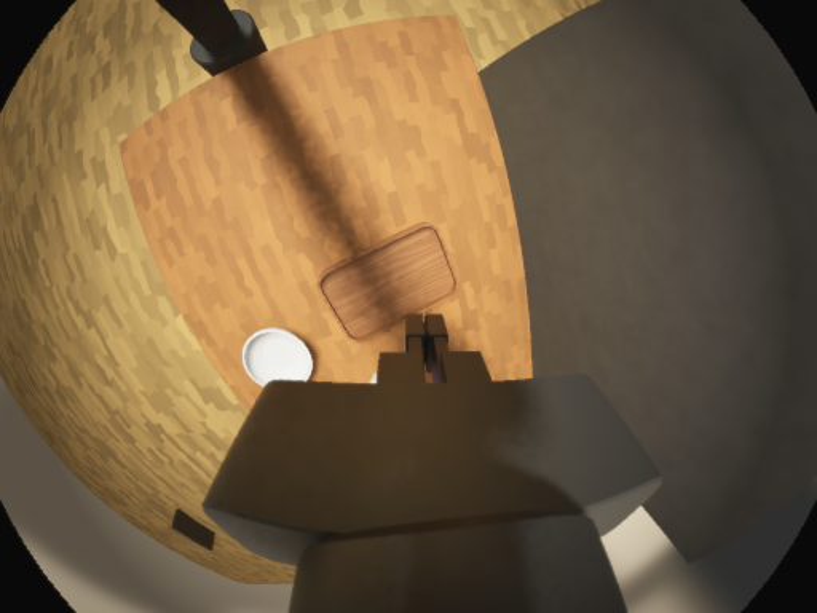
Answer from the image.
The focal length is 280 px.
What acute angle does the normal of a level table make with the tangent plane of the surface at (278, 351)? 90 degrees.
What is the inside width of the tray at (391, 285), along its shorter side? 10.3 cm.
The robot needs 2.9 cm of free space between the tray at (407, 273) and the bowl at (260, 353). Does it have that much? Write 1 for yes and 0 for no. 1
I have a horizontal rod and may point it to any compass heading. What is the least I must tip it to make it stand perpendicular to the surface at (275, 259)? 90 degrees.
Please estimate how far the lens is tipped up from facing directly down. 26 degrees.
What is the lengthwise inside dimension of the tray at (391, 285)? 16.2 cm.
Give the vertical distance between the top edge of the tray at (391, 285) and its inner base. 1.1 cm.
